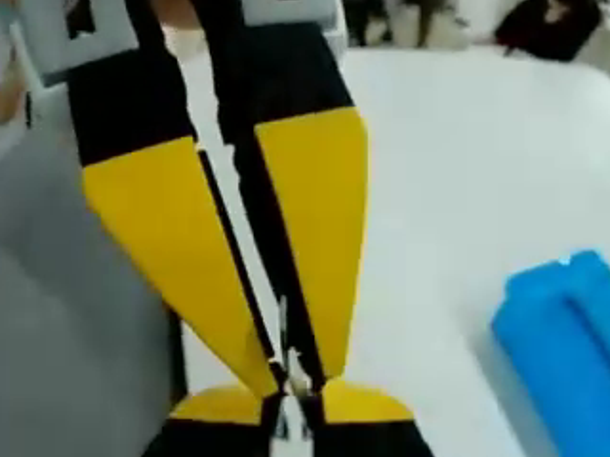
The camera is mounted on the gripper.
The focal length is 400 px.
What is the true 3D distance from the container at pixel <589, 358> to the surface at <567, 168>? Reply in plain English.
~0.326 metres
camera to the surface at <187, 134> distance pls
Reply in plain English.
0.073 metres, roughly.
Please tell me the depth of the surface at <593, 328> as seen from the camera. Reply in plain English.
0.295 metres from the camera.
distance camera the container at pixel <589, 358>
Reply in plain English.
0.275 metres, roughly.
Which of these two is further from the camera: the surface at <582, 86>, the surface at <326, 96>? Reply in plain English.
The surface at <582, 86>, it's more distant.
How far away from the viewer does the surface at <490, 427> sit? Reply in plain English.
Close to 0.244 metres.
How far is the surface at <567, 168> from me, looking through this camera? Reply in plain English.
I'd estimate 0.496 metres.
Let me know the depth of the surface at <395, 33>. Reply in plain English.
The depth is 2.295 metres.
